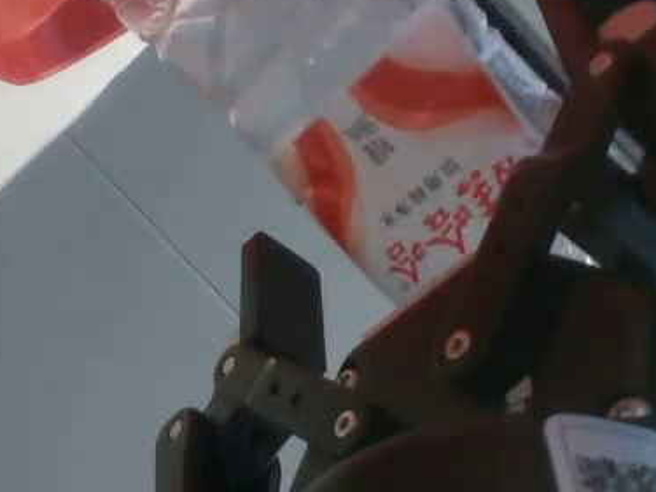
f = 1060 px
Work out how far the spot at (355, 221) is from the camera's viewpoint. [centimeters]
It's 22.6 centimeters away.
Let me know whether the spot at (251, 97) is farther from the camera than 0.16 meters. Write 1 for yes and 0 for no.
1
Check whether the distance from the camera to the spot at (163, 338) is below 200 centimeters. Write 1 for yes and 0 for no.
1
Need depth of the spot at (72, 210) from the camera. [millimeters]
Depth: 1315 millimeters.
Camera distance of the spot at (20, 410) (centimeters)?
Around 132.9 centimeters.
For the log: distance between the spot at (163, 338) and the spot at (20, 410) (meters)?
The distance is about 0.204 meters.
